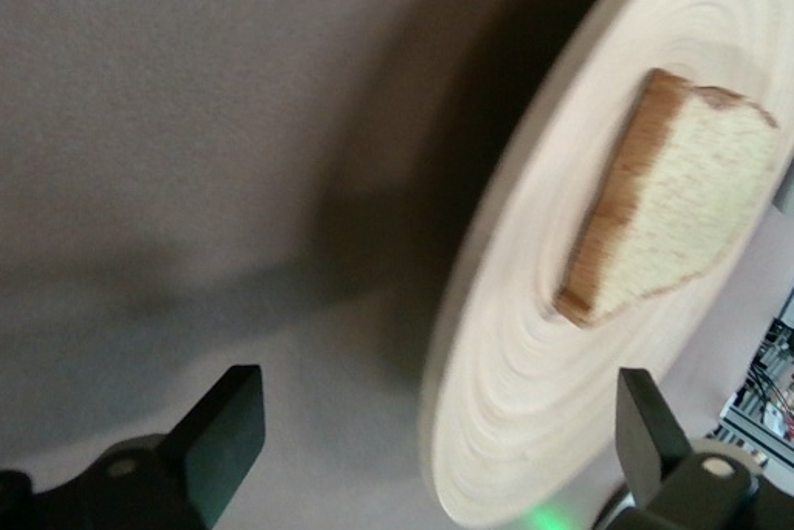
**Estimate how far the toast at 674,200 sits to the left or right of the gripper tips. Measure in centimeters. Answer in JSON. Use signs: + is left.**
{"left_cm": -10.1}

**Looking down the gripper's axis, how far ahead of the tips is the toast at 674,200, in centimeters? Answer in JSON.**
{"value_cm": 11.7}

